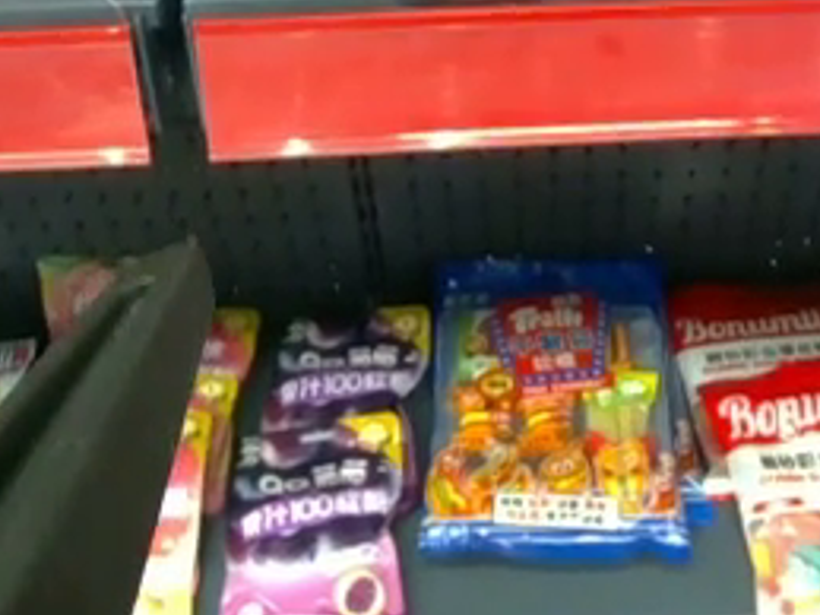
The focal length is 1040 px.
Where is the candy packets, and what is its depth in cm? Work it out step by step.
Location: (542, 404)
Opposite edges: (435, 410), (669, 415)
Size in pixels = sqrt((669 - 435)**2 + (415 - 410)**2) = 234 px
Real size ~ 15.2 cm
Distance = focal length * real size / size in pixels = 1040 * 15.2 / 234 = 67.6 cm
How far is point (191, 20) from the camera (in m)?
0.296
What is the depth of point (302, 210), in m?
0.730
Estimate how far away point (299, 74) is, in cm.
30.0
